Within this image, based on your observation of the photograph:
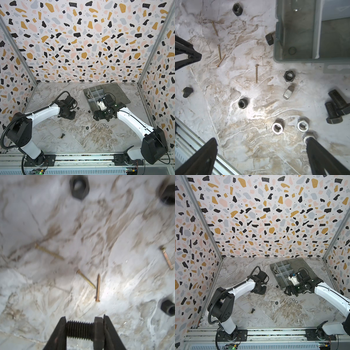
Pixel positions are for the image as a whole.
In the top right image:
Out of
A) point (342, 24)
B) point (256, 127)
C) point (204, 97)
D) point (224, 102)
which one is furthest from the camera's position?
point (204, 97)

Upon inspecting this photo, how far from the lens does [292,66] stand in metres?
0.20

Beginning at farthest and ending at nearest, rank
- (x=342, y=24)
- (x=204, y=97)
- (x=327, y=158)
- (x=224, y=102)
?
(x=204, y=97) > (x=224, y=102) > (x=342, y=24) > (x=327, y=158)

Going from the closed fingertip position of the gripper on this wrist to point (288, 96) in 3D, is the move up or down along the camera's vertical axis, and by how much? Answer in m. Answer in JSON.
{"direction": "up", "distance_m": 0.033}

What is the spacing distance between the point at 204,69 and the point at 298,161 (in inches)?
12.97

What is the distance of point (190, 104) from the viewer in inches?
12.61

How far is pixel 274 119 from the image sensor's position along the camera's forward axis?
226 millimetres

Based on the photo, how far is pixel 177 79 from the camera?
335mm

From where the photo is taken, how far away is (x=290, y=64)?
205 mm

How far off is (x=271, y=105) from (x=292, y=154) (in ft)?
0.35

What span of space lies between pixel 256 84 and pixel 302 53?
11.7 cm

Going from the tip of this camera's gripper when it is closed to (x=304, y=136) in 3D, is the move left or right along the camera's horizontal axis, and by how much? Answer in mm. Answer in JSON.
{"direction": "right", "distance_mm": 87}

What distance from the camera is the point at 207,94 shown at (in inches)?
11.48

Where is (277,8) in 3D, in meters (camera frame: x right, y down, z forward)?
(0.024, -0.121, 0.160)

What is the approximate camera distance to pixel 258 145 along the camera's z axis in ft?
0.80

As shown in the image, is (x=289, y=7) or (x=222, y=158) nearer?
(x=289, y=7)

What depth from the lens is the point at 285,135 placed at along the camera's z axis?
0.720 feet

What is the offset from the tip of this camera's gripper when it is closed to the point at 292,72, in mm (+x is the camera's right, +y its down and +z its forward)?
(61, -77, 99)

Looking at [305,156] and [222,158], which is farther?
[222,158]

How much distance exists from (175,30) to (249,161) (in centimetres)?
44.1

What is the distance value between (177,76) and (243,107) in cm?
27.6

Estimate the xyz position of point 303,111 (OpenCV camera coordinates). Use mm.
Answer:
(85, 47, 203)

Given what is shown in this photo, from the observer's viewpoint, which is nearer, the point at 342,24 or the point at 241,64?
the point at 342,24

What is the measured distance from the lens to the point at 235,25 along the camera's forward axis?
24.4 centimetres

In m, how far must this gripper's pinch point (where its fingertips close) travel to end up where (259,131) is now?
0.15

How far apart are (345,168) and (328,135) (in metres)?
0.16

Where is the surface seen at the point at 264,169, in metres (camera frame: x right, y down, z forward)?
(0.004, 0.189, 0.243)
